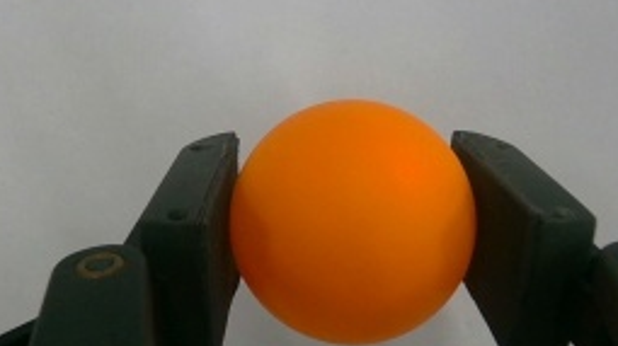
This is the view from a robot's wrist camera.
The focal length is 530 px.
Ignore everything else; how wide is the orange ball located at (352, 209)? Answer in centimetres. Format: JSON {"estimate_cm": 4.2}
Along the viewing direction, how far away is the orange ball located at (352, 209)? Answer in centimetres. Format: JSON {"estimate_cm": 8.4}
